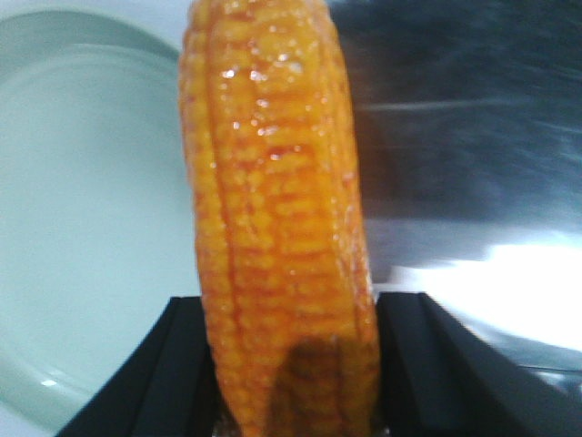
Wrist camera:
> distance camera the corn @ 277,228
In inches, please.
Looks like 3.3 in.
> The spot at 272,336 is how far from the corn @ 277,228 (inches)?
The distance is about 0.8 in.
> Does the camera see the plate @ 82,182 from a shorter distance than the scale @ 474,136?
no
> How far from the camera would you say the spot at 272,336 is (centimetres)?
Estimated at 8.8 cm.
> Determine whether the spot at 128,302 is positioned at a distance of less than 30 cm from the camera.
yes
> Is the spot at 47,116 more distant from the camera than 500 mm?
no
